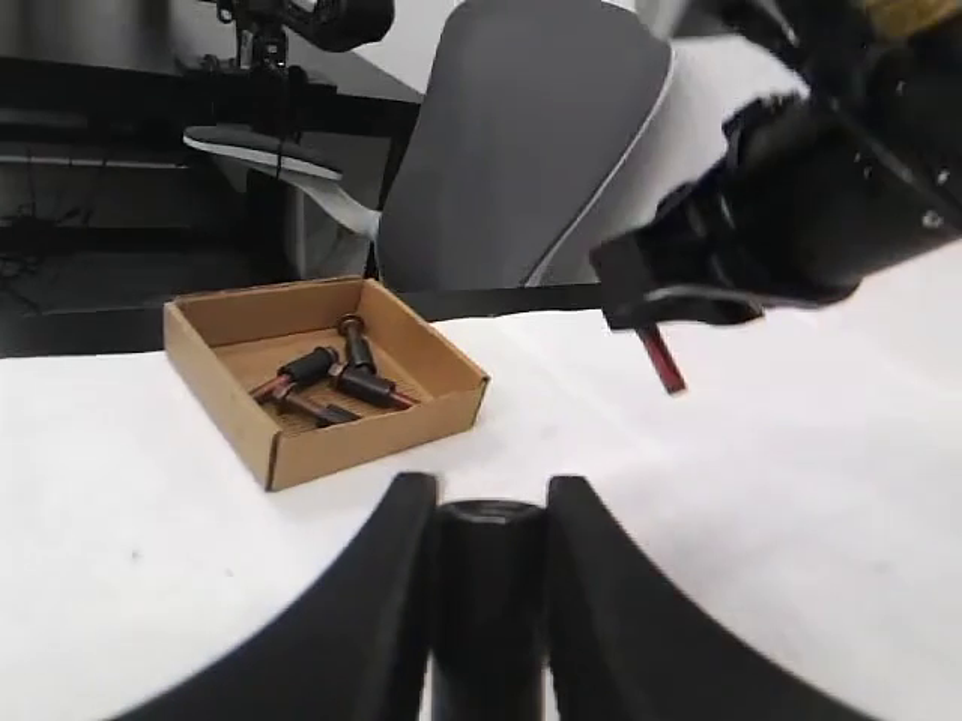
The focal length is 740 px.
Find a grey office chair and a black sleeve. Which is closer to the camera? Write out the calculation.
Grey office chair: pixel (519, 150), depth ≈ 103.5 cm
Black sleeve: pixel (489, 603), depth ≈ 10.1 cm
Comparison: 10.1 < 103.5
Closer to the camera: black sleeve
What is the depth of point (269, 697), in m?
0.061
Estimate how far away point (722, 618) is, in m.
0.391
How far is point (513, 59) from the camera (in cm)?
108.1
